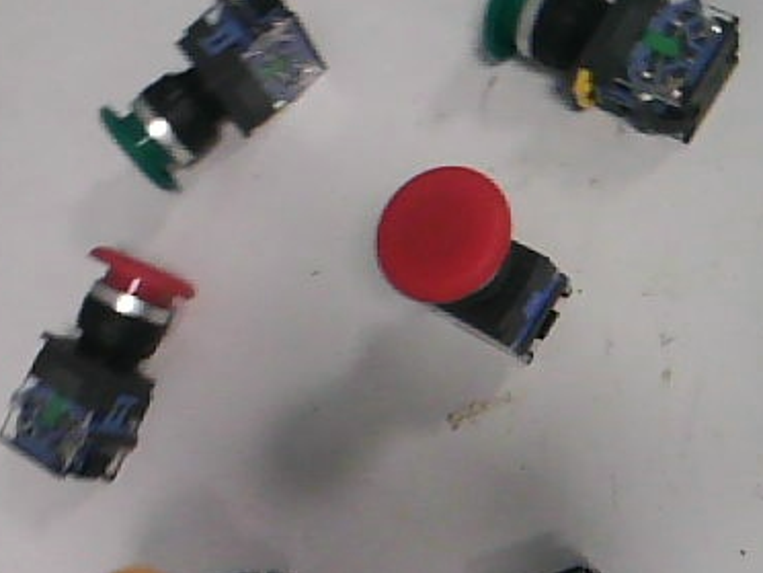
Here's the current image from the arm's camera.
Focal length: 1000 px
gripper opening for the red button at 446,226 ... 3.7 centimetres
the red button at 446,226 distance from viewpoint ... 26.7 centimetres
